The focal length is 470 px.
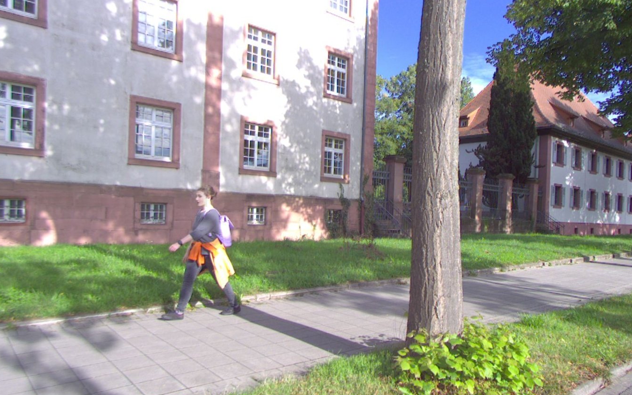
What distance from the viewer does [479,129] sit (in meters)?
36.1

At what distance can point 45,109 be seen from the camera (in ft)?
42.3

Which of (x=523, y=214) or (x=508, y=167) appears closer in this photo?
(x=508, y=167)

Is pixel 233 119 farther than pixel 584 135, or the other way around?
pixel 584 135

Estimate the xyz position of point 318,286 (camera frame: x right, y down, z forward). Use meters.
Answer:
(0.04, 1.36, 7.39)

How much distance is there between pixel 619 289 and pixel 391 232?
12.0 m

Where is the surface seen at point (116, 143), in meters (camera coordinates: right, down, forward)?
(-5.84, -1.52, 14.01)

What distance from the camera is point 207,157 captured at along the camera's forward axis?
622 inches

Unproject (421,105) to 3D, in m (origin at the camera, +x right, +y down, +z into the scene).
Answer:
(0.87, -0.73, 3.86)

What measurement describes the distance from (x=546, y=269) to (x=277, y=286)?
7533mm

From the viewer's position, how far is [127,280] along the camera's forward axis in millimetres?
6649

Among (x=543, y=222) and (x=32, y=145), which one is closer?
(x=32, y=145)

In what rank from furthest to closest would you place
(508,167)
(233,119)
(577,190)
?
(577,190)
(508,167)
(233,119)

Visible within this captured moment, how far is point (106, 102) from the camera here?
45.6 feet

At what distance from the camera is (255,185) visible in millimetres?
16987

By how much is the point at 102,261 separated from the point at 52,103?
22.0 feet

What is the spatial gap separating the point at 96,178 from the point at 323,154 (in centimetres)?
861

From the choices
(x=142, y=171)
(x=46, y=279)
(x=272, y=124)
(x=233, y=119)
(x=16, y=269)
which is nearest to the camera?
(x=46, y=279)

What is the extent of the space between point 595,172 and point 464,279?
1341 inches

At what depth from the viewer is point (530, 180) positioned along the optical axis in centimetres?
3063

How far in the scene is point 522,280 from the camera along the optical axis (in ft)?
31.3

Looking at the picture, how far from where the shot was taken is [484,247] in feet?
48.6

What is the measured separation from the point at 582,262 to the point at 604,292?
533 centimetres
